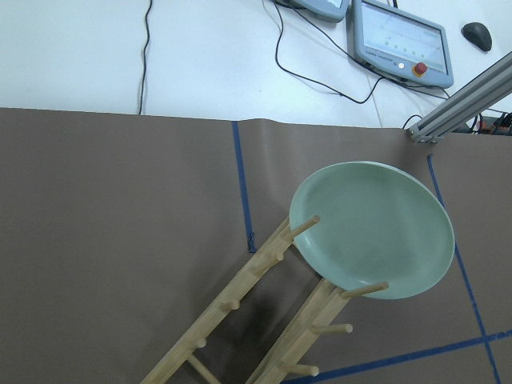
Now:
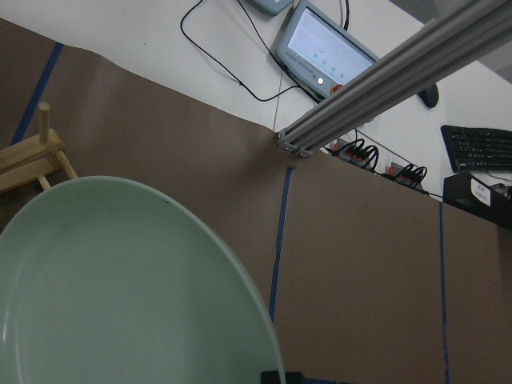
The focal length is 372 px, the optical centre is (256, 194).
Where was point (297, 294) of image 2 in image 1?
[479, 260]
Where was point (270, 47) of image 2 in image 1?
[347, 51]
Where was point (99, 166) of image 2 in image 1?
hidden
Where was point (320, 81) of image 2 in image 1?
[401, 65]
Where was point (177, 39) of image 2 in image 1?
[279, 75]
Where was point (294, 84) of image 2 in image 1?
[378, 77]
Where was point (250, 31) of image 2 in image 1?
[326, 43]
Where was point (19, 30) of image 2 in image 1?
[203, 123]
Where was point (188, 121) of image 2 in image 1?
[344, 147]
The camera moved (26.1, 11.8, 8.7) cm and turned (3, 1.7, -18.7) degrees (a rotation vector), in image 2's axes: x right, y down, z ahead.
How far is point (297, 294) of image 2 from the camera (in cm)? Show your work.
In image 1: (479, 260)
Lens distortion: small
Corrected for the turn = (479, 260) rotated by (-3, -1.7, 18.7) degrees = (432, 345)
Shift in x = 432 − 297 = 135 px
Pixels from centre = 432 − 256 = 176 px
Depth = (focal length × move right − pixels from centre × move ahead) / shift = (372 × 26.1 − 176 × 8.7) / 135 = (9709.2 − 1531.2) / 135 = 8178 / 135 = 60.6 cm
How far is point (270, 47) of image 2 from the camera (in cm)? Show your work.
In image 1: (347, 51)
Lens distortion: small
Corrected for the turn = (347, 51) rotated by (-3, -1.7, 18.7) degrees = (371, 107)
Shift in x = 371 − 270 = 101 px
Pixels from centre = 371 − 256 = 115 px
Depth = (focal length × move right − pixels from centre × move ahead) / shift = (372 × 26.1 − 115 × 8.7) / 101 = (9709.2 − 1000.5) / 101 = 8708.7 / 101 = 86.2 cm
